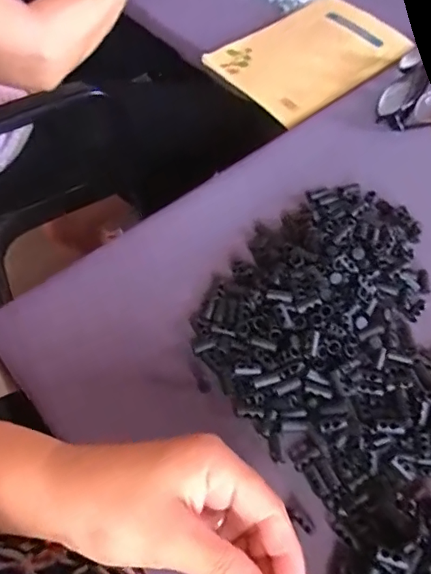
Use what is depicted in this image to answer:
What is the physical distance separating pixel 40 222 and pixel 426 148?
545 mm

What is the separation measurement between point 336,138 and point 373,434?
0.939ft

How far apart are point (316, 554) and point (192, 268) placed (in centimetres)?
21.5

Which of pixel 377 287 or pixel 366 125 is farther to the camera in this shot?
pixel 366 125

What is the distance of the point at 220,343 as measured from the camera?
0.36 meters

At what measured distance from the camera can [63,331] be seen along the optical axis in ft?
1.22

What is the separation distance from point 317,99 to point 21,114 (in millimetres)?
329

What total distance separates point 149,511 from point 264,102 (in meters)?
0.44

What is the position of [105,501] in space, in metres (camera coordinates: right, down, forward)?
(-0.052, 0.101, 0.235)

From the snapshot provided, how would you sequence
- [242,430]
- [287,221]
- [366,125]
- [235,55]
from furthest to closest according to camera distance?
[235,55], [366,125], [287,221], [242,430]

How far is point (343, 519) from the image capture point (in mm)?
304

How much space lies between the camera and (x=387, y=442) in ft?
1.08

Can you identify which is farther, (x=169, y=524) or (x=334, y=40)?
(x=334, y=40)

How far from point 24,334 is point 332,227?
0.821 ft

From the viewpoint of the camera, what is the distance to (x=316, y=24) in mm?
603

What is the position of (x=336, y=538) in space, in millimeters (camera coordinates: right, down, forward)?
(73, 152, 304)

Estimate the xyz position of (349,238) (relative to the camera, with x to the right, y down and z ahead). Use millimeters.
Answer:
(105, -38, 395)

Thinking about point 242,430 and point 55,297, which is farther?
point 55,297

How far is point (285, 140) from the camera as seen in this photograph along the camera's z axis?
0.48 metres

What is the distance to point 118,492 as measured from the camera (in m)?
0.24

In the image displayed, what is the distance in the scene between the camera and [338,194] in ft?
1.45

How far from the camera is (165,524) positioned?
0.762ft

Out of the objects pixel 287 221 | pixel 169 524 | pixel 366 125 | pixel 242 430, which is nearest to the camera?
pixel 169 524
